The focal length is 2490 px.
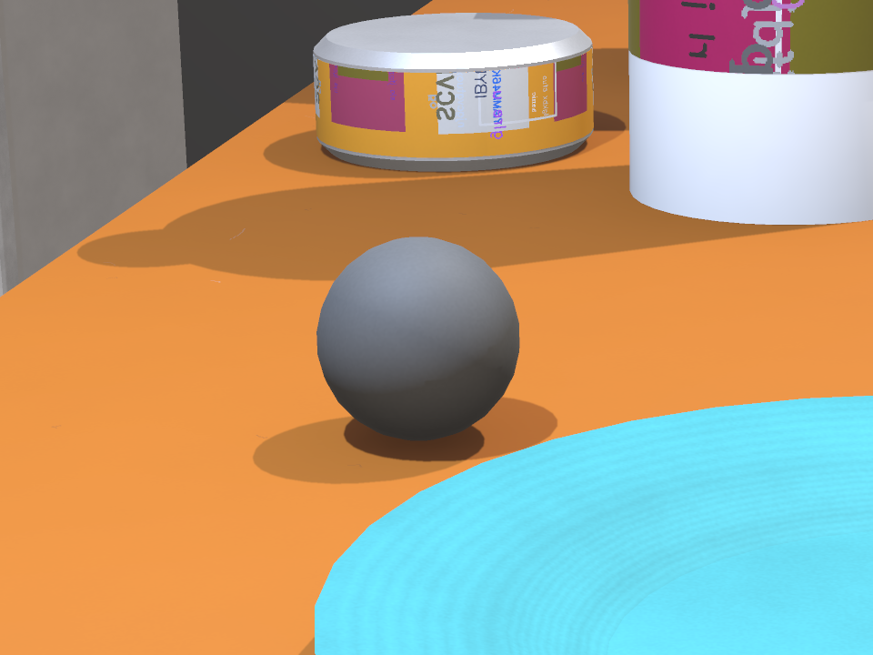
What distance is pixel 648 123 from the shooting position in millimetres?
674

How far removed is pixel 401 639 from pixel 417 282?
12.2 cm

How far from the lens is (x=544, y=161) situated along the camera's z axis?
741mm

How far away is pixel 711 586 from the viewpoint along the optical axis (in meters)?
0.40

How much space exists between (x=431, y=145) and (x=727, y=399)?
233 millimetres

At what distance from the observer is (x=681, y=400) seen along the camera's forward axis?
1.678 ft

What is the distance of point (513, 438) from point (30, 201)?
279.6 centimetres

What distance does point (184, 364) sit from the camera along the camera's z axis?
0.55 metres

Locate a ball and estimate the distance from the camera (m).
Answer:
(418, 338), 0.469 m

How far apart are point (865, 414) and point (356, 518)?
95mm

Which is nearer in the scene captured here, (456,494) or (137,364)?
(456,494)

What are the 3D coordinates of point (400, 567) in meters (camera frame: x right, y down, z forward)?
(-0.006, 0.037, 0.389)

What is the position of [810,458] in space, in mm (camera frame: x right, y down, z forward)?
(66, 23, 441)

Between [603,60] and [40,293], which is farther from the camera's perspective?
[603,60]

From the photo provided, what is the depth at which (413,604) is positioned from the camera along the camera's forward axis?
14.81 inches

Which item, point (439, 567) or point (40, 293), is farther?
point (40, 293)

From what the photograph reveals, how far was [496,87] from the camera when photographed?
0.72m

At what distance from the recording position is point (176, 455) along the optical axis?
487 mm
